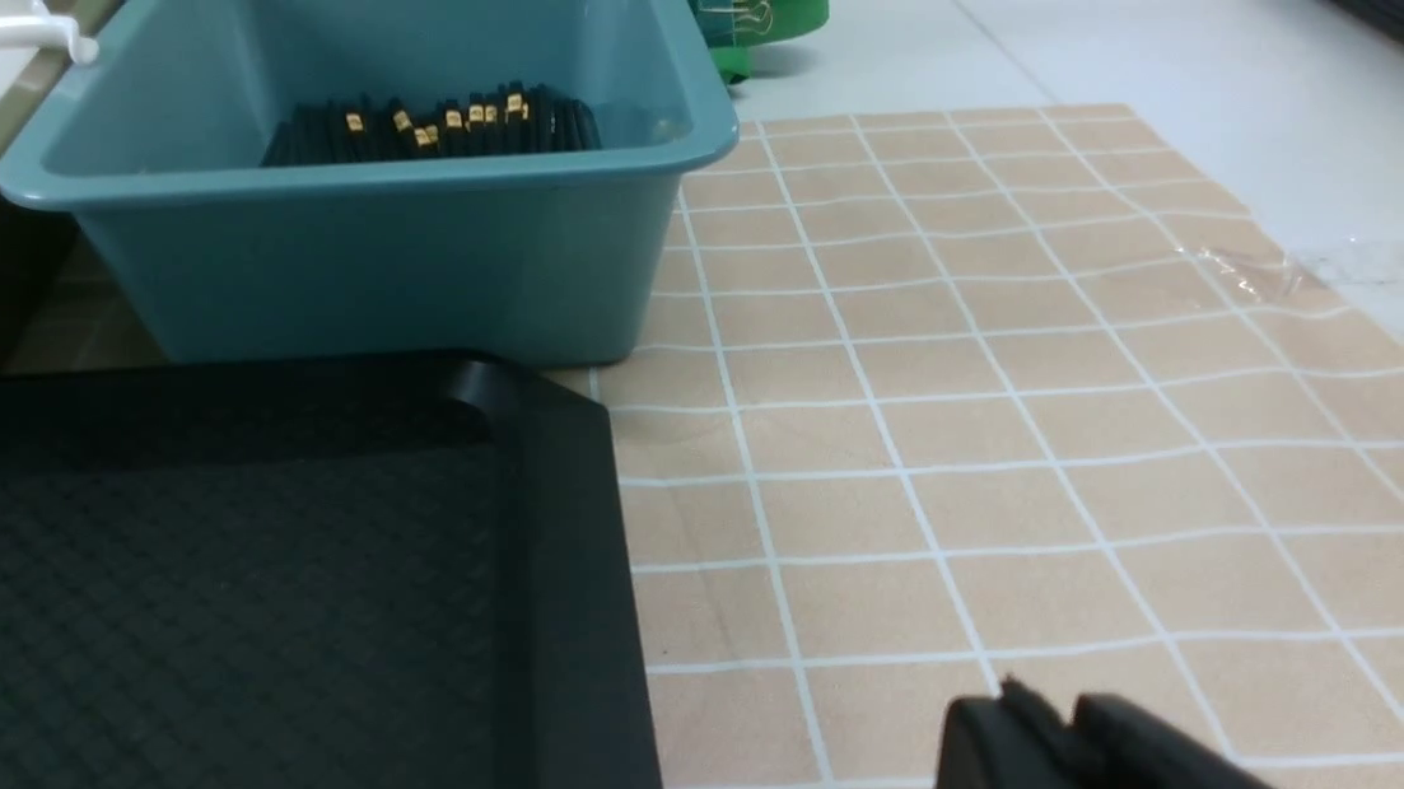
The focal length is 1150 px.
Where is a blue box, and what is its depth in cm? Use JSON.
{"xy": [372, 242], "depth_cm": 36.4}
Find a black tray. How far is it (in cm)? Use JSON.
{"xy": [157, 611], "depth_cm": 31.8}
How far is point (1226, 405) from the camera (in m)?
0.395
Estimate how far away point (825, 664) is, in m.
0.304
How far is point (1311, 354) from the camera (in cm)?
41.8
